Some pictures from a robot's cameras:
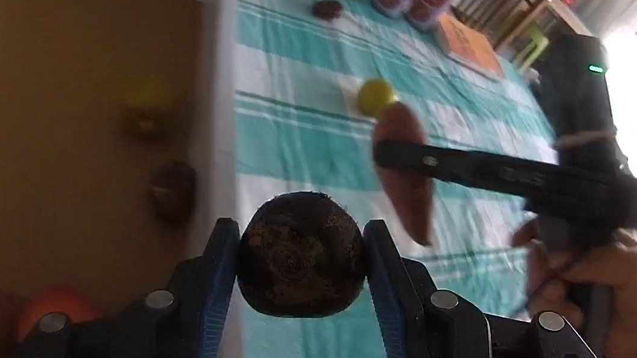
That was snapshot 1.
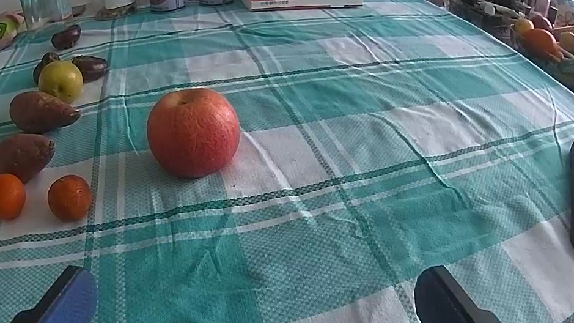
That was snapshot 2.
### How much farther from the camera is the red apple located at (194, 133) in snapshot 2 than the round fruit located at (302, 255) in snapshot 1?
14.5 cm

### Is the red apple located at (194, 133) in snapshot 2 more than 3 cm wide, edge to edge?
yes

